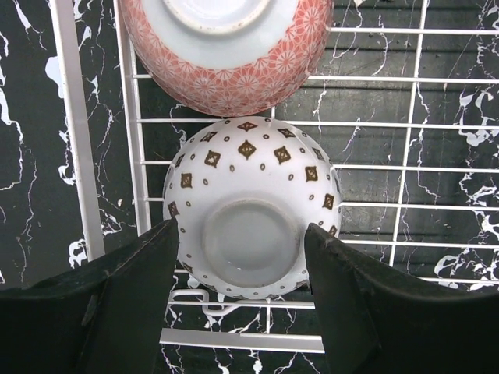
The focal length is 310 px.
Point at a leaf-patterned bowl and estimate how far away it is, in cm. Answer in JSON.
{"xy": [248, 183], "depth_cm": 15.0}
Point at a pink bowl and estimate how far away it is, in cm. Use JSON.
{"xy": [226, 69], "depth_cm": 14.0}
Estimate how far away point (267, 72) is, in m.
0.144
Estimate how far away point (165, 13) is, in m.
0.128
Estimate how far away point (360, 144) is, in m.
0.234
